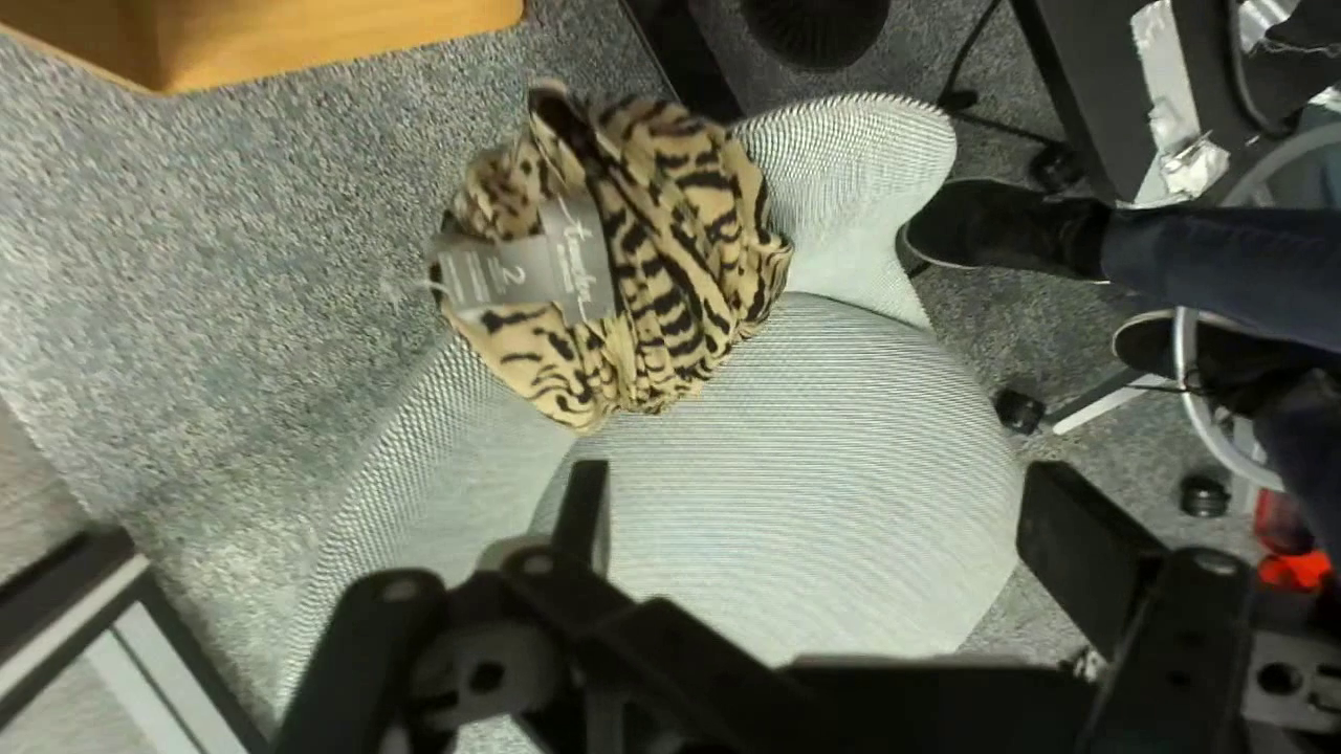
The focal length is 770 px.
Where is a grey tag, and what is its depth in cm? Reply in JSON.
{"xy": [547, 268], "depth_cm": 24.8}
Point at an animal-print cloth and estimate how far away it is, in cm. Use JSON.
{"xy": [667, 174], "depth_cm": 24.5}
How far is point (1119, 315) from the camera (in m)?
1.25
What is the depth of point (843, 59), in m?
1.07
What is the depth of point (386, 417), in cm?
25.9
